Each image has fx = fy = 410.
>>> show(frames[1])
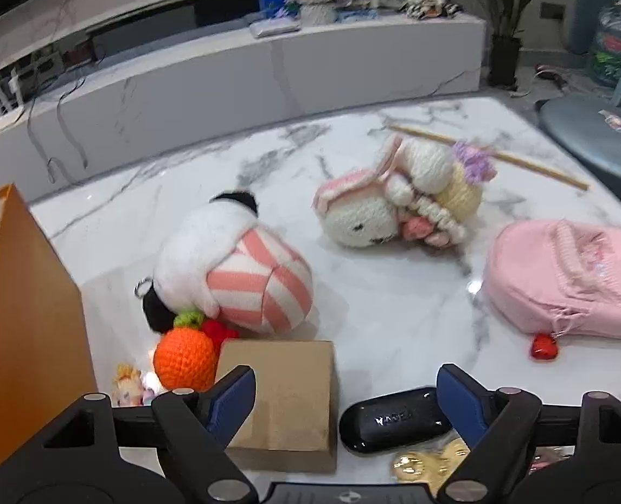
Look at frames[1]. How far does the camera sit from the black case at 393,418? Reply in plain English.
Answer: From the lens, the black case at 393,418 is about 19.4 cm away.
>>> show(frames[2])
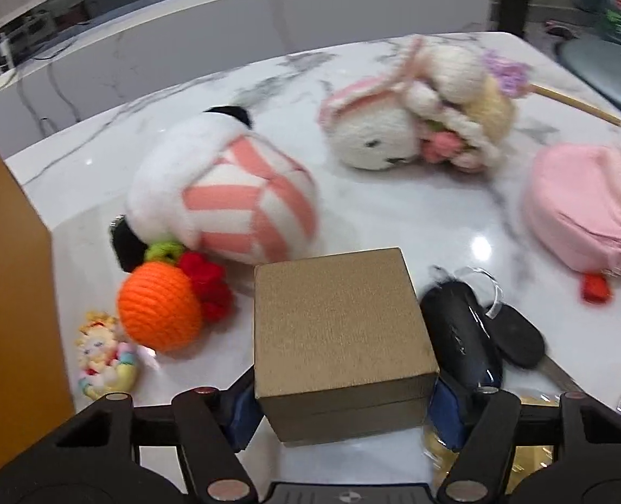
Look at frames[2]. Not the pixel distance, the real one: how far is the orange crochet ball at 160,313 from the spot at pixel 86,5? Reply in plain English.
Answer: distance from the orange crochet ball at 160,313 to the spot at pixel 86,5 is roughly 150.0 cm
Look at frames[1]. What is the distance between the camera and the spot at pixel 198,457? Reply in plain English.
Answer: From the lens, the spot at pixel 198,457 is about 7.0 cm away.
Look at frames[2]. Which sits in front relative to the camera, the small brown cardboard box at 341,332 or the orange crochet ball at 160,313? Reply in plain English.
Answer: Of the orange crochet ball at 160,313 and the small brown cardboard box at 341,332, the one nearer the lens is the small brown cardboard box.
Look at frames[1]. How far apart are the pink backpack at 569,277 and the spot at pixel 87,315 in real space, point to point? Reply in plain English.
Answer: Taking depth into account, the pink backpack at 569,277 and the spot at pixel 87,315 are 35.0 cm apart.
